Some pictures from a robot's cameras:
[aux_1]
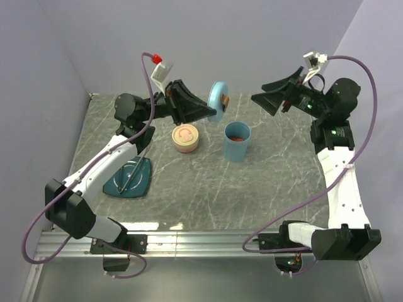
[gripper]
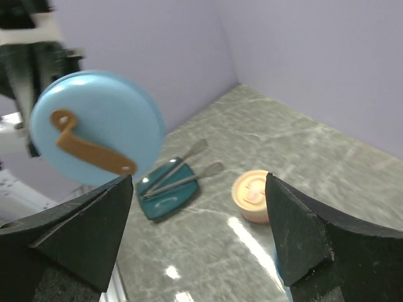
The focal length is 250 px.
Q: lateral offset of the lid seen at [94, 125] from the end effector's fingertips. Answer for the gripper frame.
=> 3.3 inches to the left.
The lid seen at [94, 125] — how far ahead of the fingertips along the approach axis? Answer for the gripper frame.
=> 2.3 inches.
